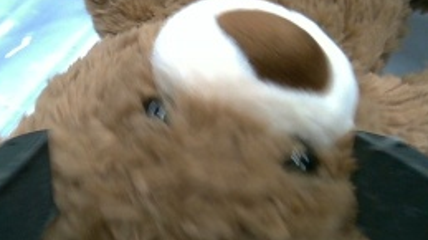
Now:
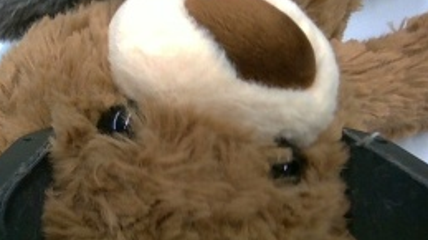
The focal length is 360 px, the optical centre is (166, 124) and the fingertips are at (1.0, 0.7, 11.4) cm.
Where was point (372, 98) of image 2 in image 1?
[410, 128]
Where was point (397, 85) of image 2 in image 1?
out of view
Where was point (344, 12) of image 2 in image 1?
[382, 50]
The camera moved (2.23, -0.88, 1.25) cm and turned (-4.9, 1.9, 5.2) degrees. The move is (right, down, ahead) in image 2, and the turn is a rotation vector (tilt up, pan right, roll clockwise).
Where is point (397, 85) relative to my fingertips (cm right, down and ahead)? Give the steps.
In image 1: out of view, so can't triangulate
Depth ~ 14.2 cm
Right of the camera = (x - centre x) * depth / focal length = (397 - 166) * 14.2 / 360 = 9.1 cm
Down from the camera = (y - centre y) * depth / focal length = (85 - 124) * 14.2 / 360 = -1.5 cm
Offset = (right, down, depth) - fingertips = (9.1, -1.5, 14.2) - (1.0, 0.7, 11.4) = (8.1, -2.2, 2.8) cm
Between the fingers? no
